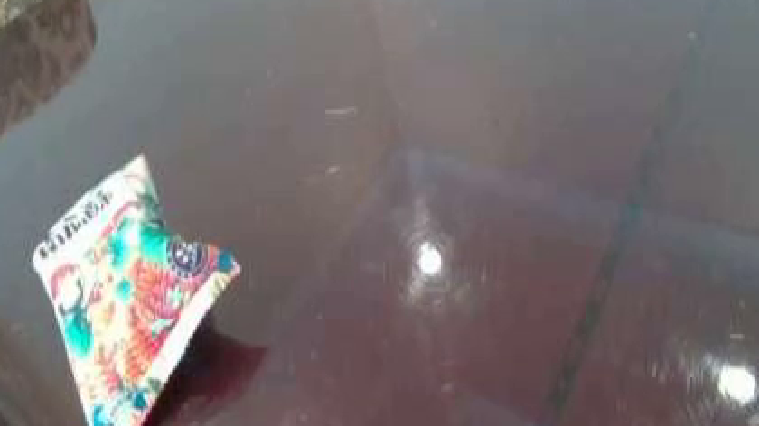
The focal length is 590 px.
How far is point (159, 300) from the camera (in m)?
0.293
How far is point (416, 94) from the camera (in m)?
0.430
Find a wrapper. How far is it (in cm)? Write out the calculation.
Position in the image: (132, 289)
Edges: (49, 233), (178, 362)
Apparent size = √((178 - 49)² + (362 - 233)²) = 182 px
Actual size ≈ 9.2 cm
Depth = focal length × actual size / apparent size = 590 × 9.2 / 182 = 29.8 cm
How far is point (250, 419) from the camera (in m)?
0.294
